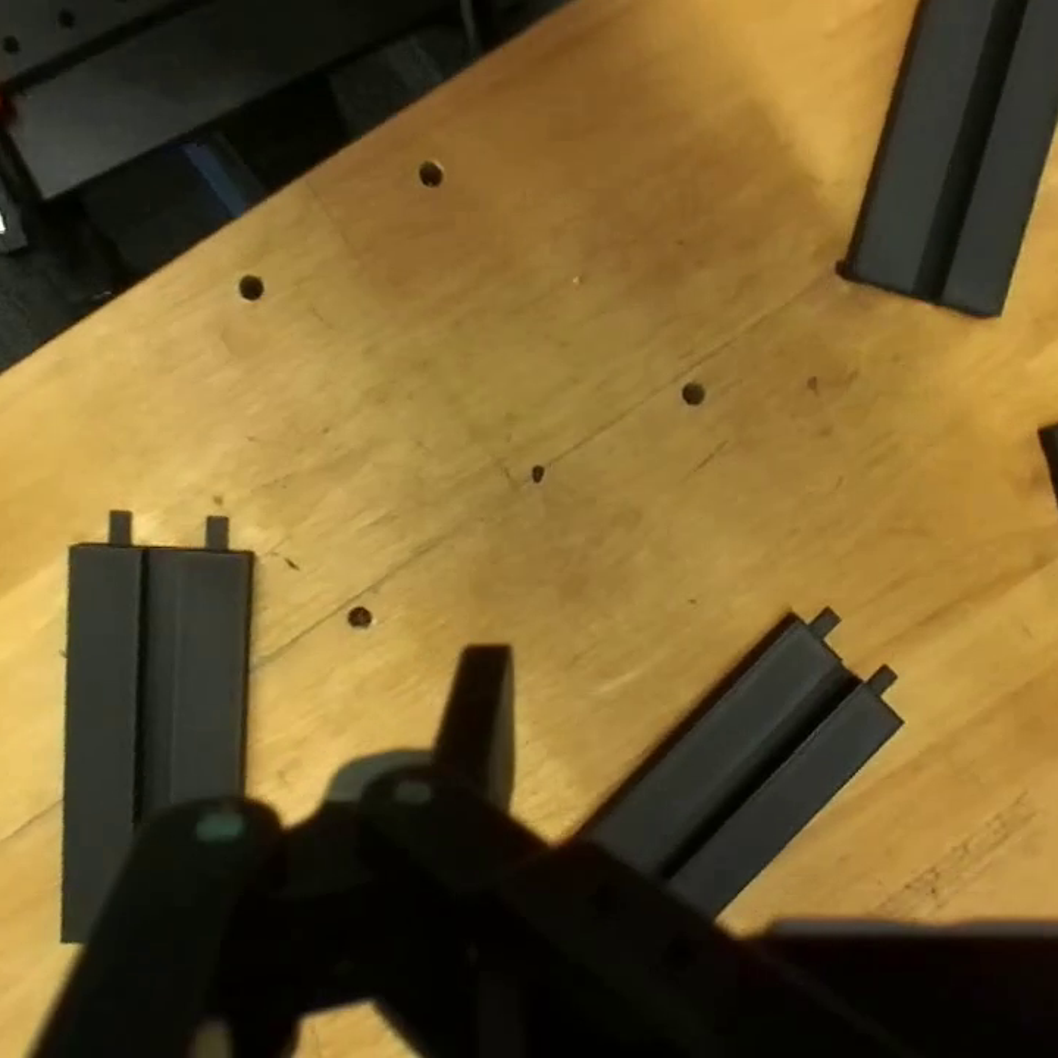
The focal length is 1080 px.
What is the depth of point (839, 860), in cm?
45.4
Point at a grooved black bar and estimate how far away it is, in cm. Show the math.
Position in the image: (103, 567)
Edges: (65, 742), (136, 744)
Size in the image = sqrt((136 - 65)^2 + (744 - 742)^2) = 71 px
True size: about 2.6 cm
Distance = focal length * true size / size in the image = 1080 * 2.6 / 71 = 39.5 cm
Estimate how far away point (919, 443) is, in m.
0.441
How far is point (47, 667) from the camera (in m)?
0.415
